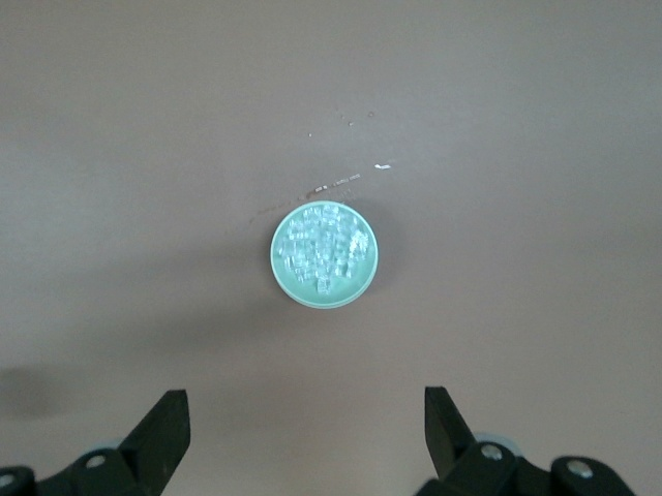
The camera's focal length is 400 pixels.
As far as I can tell, pixel (164, 60) is 51 centimeters from the camera.
From the viewpoint of this photo, pixel (407, 96) is 52 centimeters away.
The distance between the lens and pixel (565, 401) is 59 centimeters.
